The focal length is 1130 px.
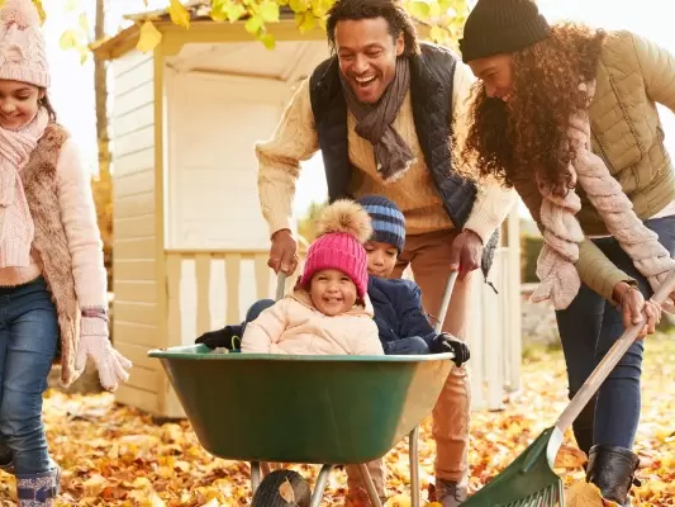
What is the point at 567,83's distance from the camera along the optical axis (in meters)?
3.12

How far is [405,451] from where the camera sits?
20.1 ft

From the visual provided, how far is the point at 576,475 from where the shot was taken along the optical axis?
5.09m

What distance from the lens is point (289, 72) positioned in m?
9.21

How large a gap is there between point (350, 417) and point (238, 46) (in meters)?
6.15

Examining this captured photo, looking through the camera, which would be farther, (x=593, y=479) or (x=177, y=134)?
(x=177, y=134)

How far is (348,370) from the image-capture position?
8.60 feet

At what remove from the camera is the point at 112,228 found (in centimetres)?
991

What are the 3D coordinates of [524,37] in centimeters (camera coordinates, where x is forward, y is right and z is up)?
(315, 52, 60)

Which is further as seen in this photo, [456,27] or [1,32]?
[456,27]

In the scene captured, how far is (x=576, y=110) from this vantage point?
318cm

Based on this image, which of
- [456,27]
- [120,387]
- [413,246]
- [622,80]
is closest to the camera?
[622,80]

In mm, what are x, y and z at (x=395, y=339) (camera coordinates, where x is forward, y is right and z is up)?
(3368, 173, -254)

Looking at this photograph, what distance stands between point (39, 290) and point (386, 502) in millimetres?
1606

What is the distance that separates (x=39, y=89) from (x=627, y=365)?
1954 millimetres

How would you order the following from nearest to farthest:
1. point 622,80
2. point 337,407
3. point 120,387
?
1. point 337,407
2. point 622,80
3. point 120,387

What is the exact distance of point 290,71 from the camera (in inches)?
362

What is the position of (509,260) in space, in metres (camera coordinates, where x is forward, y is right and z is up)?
(8.21, 1.25, -0.05)

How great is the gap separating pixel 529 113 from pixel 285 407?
1113mm

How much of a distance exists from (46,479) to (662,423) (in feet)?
15.3

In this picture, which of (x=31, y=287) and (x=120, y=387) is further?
(x=120, y=387)

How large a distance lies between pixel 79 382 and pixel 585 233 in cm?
675

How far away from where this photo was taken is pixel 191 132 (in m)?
8.93
